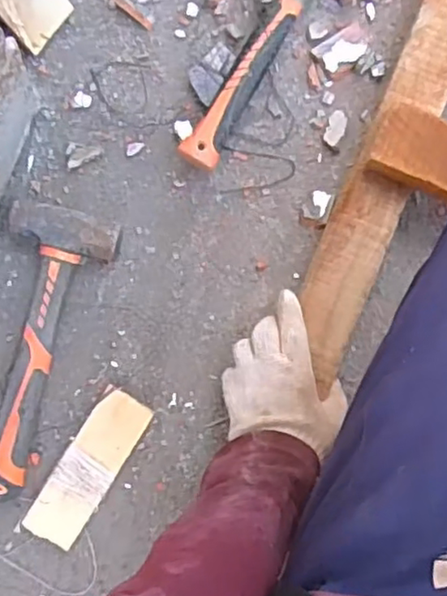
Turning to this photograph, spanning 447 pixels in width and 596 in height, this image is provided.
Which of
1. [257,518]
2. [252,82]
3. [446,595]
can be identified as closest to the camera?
[446,595]

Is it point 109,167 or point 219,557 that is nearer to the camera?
point 219,557

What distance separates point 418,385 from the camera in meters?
0.354

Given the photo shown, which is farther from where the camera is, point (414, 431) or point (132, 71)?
point (132, 71)

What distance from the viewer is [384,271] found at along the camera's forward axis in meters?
0.634

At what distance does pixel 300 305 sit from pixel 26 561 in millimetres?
371

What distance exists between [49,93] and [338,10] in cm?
29.7

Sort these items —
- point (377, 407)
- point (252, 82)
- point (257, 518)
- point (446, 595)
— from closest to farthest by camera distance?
point (446, 595), point (377, 407), point (257, 518), point (252, 82)

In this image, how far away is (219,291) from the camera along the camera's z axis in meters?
0.640

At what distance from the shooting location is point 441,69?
1.948 feet

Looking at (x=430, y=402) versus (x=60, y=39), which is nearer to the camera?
(x=430, y=402)

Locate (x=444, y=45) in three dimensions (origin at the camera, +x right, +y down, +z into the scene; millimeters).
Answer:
(205, -233, 593)

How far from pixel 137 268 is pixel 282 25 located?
10.66 inches

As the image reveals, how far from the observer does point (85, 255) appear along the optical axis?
61.3cm

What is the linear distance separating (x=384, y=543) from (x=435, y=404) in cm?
8.0

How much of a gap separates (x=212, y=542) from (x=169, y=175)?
367 millimetres

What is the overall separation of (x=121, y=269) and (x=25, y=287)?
97 mm

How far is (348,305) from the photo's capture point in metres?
0.588

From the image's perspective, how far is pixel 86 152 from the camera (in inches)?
25.35

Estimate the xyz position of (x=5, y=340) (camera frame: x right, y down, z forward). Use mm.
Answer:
(-216, 43, 645)

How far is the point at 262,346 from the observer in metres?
0.568

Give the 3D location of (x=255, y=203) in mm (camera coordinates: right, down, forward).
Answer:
(33, -93, 642)

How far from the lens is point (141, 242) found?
2.109 feet
